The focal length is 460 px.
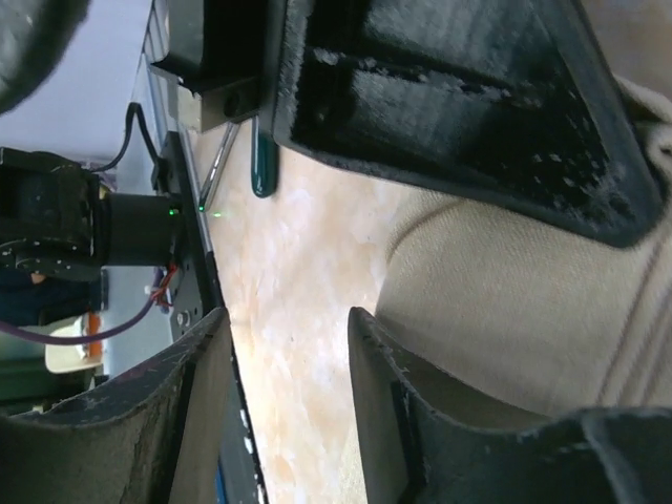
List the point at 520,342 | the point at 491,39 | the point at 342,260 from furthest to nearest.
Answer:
the point at 342,260
the point at 520,342
the point at 491,39

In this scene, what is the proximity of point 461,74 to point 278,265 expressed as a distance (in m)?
0.178

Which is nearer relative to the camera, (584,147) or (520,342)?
(584,147)

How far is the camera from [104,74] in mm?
576

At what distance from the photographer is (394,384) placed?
3.42 inches

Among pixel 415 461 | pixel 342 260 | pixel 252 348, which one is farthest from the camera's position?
pixel 252 348

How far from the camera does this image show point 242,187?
30.3cm

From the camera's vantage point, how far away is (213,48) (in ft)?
0.303

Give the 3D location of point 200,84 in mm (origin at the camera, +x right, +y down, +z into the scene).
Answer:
(-28, -35, 93)

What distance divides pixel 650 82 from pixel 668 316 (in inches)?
2.09

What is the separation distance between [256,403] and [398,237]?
166 mm

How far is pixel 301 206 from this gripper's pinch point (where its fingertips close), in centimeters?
9.9

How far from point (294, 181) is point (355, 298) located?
0.262ft

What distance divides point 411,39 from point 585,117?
38 millimetres

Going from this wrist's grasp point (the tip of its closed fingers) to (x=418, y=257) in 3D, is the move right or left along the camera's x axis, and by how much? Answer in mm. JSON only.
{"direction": "right", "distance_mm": 43}

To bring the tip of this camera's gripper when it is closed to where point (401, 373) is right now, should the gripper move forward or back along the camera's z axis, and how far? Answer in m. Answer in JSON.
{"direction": "back", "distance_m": 0.056}

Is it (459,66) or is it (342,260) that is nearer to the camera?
(459,66)

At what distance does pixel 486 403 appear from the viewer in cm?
7.8

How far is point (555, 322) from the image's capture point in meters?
0.125

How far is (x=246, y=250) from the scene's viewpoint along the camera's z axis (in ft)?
0.970

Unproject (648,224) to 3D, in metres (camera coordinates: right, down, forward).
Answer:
(0.064, -0.006, 0.097)

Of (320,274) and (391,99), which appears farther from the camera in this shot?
(320,274)

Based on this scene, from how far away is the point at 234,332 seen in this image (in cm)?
31.1

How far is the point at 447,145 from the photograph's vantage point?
10.5 cm

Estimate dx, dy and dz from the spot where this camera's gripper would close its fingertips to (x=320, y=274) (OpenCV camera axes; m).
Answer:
(0.008, -0.010, 0.073)

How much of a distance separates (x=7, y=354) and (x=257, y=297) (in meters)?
5.161

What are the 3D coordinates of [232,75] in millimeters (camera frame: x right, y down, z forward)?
(-23, -39, 99)
